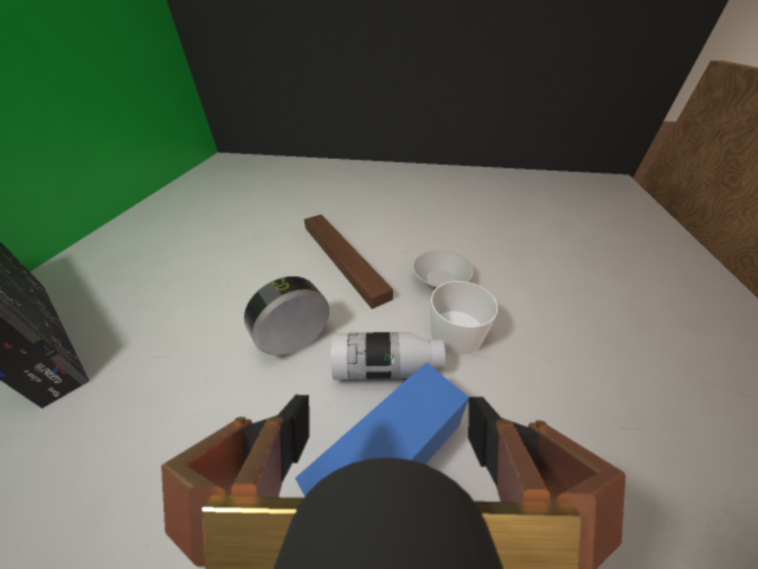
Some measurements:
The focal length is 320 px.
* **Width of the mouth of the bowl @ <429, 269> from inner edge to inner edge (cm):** 7.7
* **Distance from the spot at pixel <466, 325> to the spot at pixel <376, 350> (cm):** 13.0
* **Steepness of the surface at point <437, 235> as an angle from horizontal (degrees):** 0
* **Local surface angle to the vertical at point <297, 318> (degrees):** 0
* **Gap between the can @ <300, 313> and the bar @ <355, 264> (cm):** 6.1
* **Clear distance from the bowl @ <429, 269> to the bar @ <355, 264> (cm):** 3.7
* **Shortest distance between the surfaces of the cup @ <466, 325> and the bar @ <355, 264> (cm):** 6.0
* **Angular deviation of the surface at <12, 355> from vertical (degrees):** 0
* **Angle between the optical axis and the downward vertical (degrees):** 48
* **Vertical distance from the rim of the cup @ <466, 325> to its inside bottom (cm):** 4.6
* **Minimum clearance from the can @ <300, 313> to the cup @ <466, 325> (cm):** 11.2
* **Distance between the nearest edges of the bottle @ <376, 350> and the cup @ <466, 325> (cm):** 0.8
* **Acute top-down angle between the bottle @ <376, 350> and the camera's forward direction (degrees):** 90
